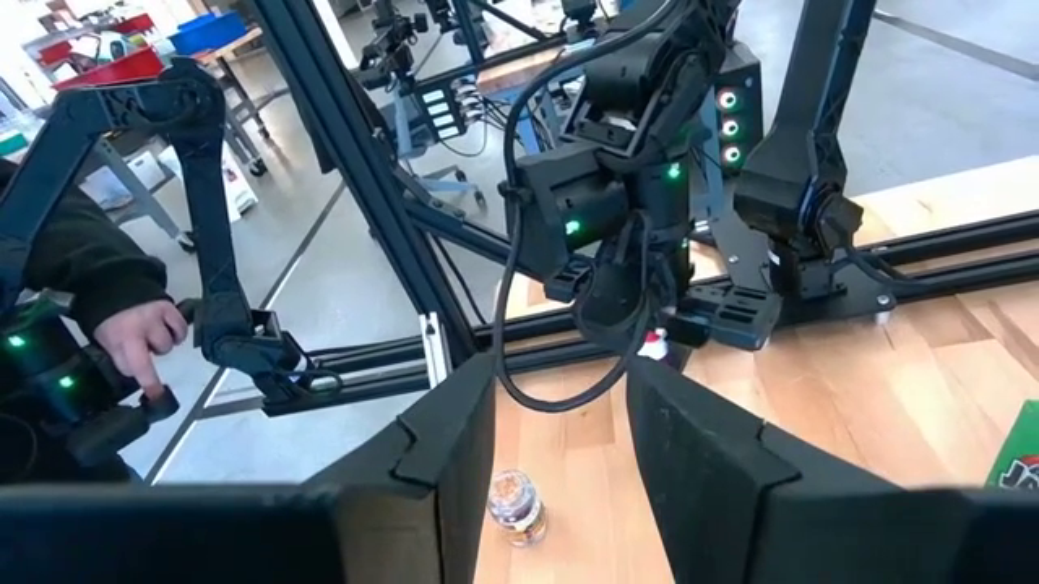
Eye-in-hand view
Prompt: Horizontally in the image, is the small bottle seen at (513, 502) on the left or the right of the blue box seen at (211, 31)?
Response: right

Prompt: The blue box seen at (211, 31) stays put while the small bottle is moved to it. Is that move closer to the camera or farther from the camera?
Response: farther

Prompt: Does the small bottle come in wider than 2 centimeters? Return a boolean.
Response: True

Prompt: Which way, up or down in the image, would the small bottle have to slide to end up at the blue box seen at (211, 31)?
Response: up

